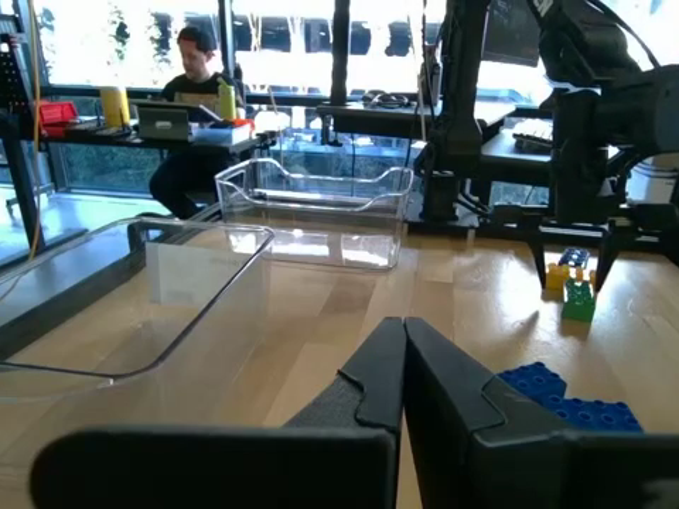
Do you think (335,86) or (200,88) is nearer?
(335,86)

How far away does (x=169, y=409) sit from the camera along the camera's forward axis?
0.845 feet

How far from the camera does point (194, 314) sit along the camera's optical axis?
18.50 inches

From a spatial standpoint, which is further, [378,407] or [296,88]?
[296,88]

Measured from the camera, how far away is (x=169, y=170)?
8.813 feet

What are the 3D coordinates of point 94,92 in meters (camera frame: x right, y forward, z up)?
(-1.910, 3.647, 1.263)

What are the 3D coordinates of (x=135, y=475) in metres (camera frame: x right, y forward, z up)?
(-0.016, 0.036, -0.017)

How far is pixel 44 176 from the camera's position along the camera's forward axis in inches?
150.47

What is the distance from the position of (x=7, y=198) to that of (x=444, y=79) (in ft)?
13.21

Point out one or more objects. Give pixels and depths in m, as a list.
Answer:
- person (194, 85): 2.683 m

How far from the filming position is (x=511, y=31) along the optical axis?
3.829 feet

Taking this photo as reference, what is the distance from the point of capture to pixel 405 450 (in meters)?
0.33

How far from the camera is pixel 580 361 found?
429 mm

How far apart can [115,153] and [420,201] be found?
3.58 metres

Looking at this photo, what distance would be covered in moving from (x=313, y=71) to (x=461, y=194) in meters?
2.93

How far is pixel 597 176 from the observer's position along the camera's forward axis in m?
0.47

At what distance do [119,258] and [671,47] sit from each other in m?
3.75

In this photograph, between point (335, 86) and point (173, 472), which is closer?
point (173, 472)
